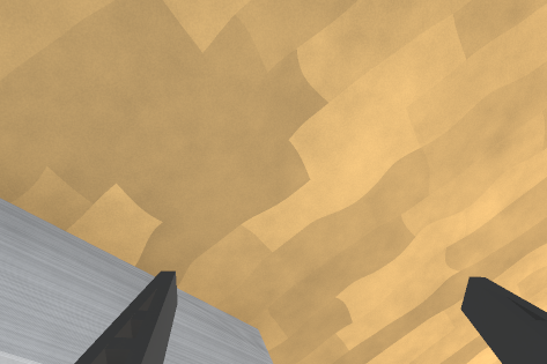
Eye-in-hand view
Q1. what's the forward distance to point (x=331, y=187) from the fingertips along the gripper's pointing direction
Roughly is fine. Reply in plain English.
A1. About 110 mm along the axis.

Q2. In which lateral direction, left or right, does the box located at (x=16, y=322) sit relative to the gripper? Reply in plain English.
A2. left

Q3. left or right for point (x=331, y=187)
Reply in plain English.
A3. Right!

